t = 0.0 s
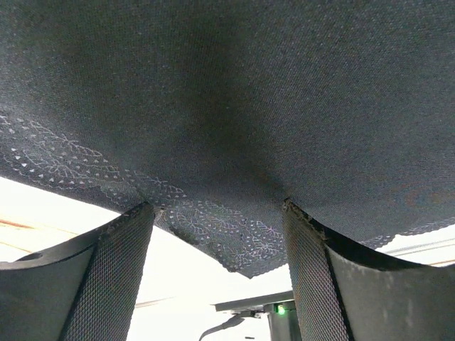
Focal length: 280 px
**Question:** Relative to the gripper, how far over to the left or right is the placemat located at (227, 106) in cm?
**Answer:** 0.6 cm to the right

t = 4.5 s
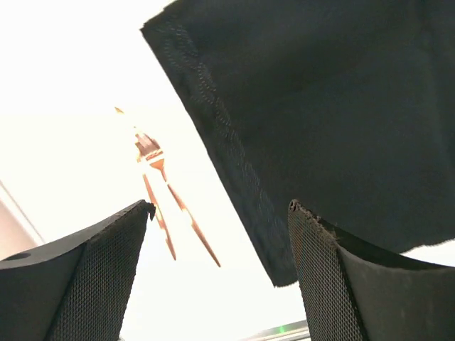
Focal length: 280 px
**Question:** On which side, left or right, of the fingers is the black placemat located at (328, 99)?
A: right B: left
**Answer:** A

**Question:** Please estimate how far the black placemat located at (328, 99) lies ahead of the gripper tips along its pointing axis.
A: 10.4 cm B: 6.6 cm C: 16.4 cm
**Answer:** C

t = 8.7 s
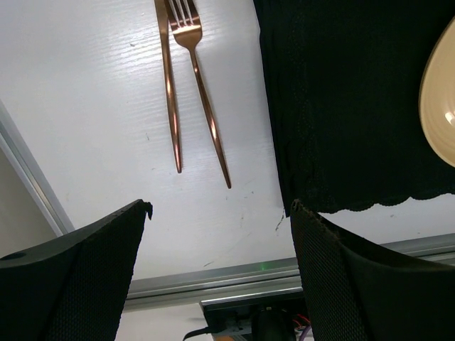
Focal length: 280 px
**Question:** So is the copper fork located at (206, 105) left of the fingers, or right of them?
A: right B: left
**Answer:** B

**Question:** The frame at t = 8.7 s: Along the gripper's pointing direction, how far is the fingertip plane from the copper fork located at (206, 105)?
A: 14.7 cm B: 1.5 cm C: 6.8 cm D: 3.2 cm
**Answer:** A

